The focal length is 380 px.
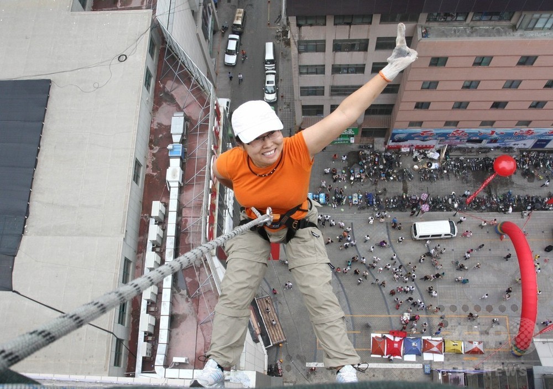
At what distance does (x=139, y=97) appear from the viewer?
2389 cm

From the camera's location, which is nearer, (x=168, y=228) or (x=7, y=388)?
(x=7, y=388)

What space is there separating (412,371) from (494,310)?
8.39m

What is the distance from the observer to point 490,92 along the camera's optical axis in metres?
28.5

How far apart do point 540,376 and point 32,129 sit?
103 feet

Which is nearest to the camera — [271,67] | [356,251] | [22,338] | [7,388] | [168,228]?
[7,388]

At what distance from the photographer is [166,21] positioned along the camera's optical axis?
86.9 feet

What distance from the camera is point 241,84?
40719 millimetres

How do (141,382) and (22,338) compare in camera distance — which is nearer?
(22,338)

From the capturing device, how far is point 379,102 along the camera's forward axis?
107 ft

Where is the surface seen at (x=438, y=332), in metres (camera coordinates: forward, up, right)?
(30.14, -10.80, 12.73)

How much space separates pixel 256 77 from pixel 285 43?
207 inches

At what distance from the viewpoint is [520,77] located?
88.3 ft

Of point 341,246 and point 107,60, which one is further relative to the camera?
point 341,246

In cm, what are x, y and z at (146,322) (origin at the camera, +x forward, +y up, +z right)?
(2094, -696, -707)

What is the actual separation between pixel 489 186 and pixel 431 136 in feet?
23.3

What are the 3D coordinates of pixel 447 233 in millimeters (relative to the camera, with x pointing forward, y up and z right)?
(32438, -3315, 14449)

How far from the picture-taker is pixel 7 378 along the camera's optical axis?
3.46m

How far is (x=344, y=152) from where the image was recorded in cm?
3728

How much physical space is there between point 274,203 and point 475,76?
77.6ft

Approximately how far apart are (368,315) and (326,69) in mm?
19536

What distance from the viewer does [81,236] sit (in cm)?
2116

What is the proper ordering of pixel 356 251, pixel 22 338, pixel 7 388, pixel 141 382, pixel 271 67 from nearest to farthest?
1. pixel 7 388
2. pixel 22 338
3. pixel 141 382
4. pixel 356 251
5. pixel 271 67
